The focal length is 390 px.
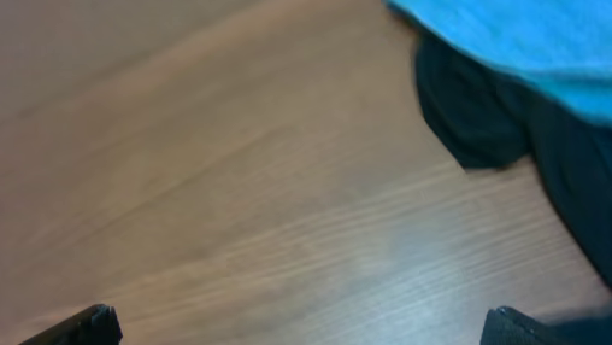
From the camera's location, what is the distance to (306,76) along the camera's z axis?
0.470 m

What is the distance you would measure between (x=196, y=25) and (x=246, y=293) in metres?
0.430

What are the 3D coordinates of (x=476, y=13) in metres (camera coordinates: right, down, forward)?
(0.164, -0.152, 0.380)

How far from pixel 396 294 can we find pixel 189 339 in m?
0.188

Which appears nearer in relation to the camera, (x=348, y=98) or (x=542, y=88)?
(x=542, y=88)

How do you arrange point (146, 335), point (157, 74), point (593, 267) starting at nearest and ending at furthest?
point (593, 267) < point (146, 335) < point (157, 74)

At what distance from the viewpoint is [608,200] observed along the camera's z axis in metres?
0.263

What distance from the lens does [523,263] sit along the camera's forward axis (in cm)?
29.1

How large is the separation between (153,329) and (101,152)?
0.273 meters

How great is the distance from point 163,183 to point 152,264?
0.099 metres

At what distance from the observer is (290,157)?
0.414 meters

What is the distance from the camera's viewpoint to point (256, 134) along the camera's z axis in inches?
17.65

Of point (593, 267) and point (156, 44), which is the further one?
point (156, 44)

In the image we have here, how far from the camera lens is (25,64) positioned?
58.2 cm

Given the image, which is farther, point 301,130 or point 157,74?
point 157,74

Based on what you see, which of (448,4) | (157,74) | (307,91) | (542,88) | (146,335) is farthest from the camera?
(157,74)

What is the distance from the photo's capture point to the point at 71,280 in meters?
0.425

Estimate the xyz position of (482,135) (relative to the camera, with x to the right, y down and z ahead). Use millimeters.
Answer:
(148, -31, 330)

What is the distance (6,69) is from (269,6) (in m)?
0.408

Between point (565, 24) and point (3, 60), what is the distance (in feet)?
2.329

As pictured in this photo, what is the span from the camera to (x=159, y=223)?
426 millimetres

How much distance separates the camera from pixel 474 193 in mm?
331

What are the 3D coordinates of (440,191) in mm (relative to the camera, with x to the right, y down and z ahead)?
(117, 16, 342)
